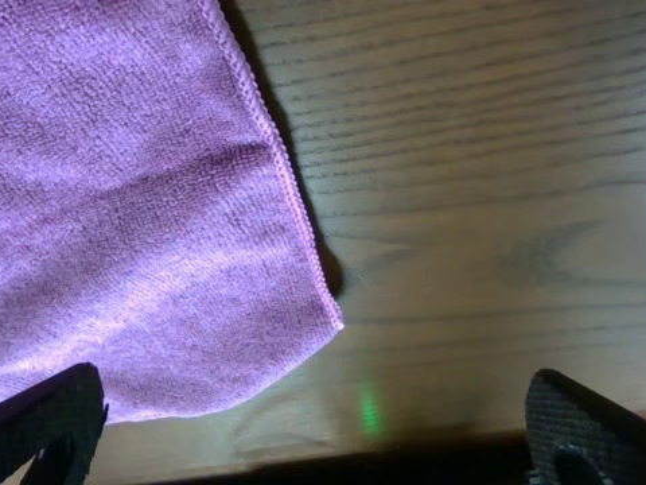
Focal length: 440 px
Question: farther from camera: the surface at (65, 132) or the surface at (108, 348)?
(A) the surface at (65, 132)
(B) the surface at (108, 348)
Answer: (B) the surface at (108, 348)

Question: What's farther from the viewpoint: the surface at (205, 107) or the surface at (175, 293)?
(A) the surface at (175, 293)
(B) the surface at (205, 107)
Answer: (A) the surface at (175, 293)

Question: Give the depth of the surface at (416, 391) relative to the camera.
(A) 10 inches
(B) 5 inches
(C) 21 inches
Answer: (A) 10 inches

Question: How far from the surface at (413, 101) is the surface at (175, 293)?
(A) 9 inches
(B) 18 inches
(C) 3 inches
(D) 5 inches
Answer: (D) 5 inches

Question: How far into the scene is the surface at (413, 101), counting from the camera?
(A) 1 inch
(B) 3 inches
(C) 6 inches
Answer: (C) 6 inches

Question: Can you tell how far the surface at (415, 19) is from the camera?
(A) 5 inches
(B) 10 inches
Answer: (A) 5 inches

